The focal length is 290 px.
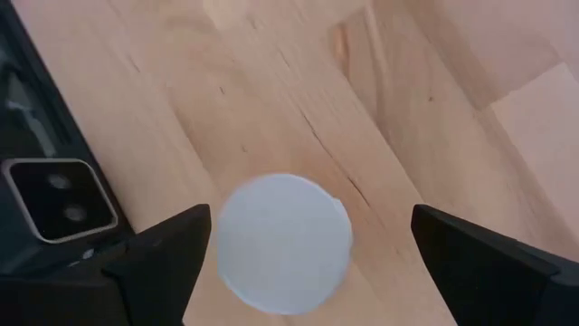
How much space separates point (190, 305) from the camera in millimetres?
167

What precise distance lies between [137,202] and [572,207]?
0.23 m

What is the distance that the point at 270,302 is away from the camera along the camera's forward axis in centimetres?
9.2

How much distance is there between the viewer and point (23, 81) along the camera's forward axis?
7.21 inches

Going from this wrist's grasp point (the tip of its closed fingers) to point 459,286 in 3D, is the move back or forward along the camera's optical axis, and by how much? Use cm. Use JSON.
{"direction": "back", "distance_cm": 2.7}

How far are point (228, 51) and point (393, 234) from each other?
136mm

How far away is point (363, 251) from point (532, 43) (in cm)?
13.6

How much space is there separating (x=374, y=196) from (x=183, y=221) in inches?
4.02

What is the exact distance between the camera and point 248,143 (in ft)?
0.54

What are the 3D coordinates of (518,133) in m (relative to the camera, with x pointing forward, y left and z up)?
(0.146, -0.117, 0.016)

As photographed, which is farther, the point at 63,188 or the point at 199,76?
the point at 199,76

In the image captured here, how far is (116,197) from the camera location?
174 millimetres

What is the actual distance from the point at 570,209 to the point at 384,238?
90mm

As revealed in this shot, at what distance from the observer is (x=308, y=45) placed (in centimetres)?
16.1

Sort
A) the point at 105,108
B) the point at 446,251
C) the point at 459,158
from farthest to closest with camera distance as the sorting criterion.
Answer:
the point at 105,108, the point at 459,158, the point at 446,251

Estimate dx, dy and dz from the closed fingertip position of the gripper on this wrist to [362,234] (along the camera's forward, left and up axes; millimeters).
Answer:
(46, -29, -18)

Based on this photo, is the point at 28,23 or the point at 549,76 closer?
the point at 549,76

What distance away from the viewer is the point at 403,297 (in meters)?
0.15

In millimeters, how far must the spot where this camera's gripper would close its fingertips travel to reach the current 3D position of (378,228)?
60

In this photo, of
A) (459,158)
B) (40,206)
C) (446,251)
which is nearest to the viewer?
(446,251)

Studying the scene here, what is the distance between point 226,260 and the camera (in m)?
0.10

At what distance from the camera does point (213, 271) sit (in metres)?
0.17

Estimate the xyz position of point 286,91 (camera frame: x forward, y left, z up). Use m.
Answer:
(0.162, 0.000, 0.041)

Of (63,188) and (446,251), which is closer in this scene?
(446,251)

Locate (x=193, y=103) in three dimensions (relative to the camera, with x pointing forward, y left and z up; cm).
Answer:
(16.9, 5.4, 3.6)

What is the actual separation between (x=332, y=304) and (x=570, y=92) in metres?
0.16

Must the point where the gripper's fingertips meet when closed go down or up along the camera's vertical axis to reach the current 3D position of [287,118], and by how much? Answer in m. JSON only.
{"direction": "up", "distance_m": 0.044}
